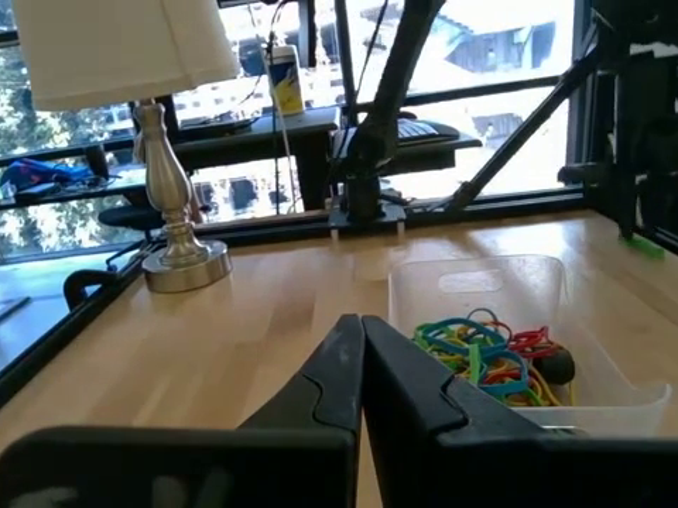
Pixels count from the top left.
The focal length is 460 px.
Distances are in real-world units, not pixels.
<question>Can you measure the spot at column 572, row 325 to the spot at column 656, row 203? Answer in a sentence.</question>
<answer>It's about 247 millimetres.</answer>
<question>Can you measure the spot at column 27, row 322 to the spot at column 661, row 318? Answer in a sentence.</question>
<answer>It's about 3616 millimetres.</answer>
<question>Can you measure the spot at column 312, row 161 to the spot at column 465, row 100? Answer in a sentence.</question>
<answer>It's about 1750 millimetres.</answer>
<question>If I'm looking through this camera, how far away is the spot at column 620, row 179? Tell me briefly.</question>
<answer>About 554 millimetres.</answer>
<question>Is the spot at column 572, row 325 or is the spot at column 312, row 161 the farther one from the camera? Answer in a sentence.</question>
<answer>The spot at column 312, row 161 is further.</answer>
<question>What's the range from the camera to the spot at column 465, row 100? Tell me briefly.</question>
<answer>Depth: 2593 millimetres.</answer>
